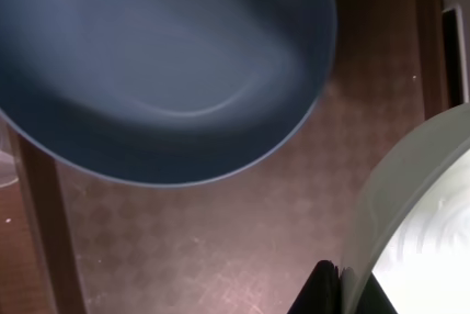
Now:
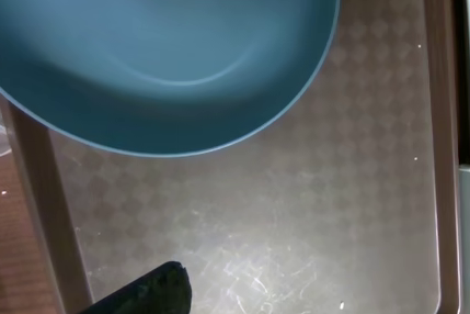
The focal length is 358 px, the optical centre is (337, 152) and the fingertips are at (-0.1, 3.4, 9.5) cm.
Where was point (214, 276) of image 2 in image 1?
[212, 303]
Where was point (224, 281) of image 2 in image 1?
[222, 308]
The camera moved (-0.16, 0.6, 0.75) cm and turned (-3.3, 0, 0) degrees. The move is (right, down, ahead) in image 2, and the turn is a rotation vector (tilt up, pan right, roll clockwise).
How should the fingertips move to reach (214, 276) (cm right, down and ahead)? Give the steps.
In image 1: (212, 303)
Lens distortion: small
With the camera's turn undone = (212, 303) rotated by (3.3, 0, 0) degrees = (215, 279)
Parallax in y = 279 - 276 = 3 px, too small to triangulate
Depth ≈ 27.0 cm
Right of the camera = (x - centre x) * depth / focal length = (214 - 337) * 27.0 / 358 = -9.3 cm
Down from the camera = (y - centre y) * depth / focal length = (276 - 152) * 27.0 / 358 = 9.4 cm
From the fingertips = (right, down, depth) - fingertips = (-9.3, 9.4, 27.0) - (-0.1, 3.4, 9.5) = (-9.2, 6.0, 17.5) cm
Is that point where the fingertips would close? no
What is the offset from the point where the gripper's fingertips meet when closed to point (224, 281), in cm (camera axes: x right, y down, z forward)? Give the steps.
In image 1: (222, 308)
Lens distortion: small
With the camera's turn undone = (222, 308) rotated by (3.3, 0, 0) degrees = (225, 284)
Parallax in y = 284 - 281 = 3 px, too small to triangulate
Depth ≈ 27.2 cm
Right of the camera ≈ -8.7 cm
Down from the camera ≈ 9.9 cm
From the fingertips = (right, down, depth) - fingertips = (-8.7, 9.9, 27.2) - (-0.1, 3.4, 9.5) = (-8.6, 6.5, 17.7) cm
Is that point where the fingertips would close? no
